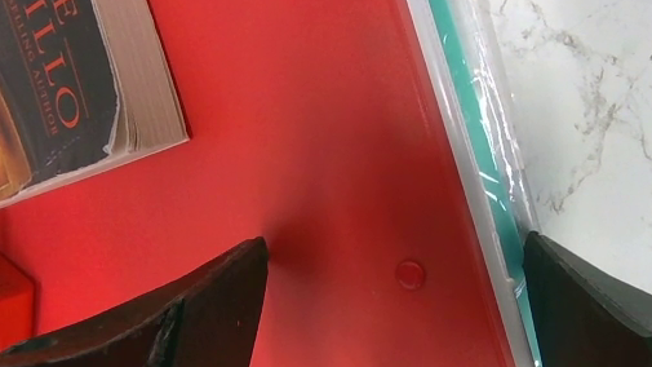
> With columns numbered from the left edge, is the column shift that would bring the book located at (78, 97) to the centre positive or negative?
positive
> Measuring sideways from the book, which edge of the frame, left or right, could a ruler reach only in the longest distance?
right
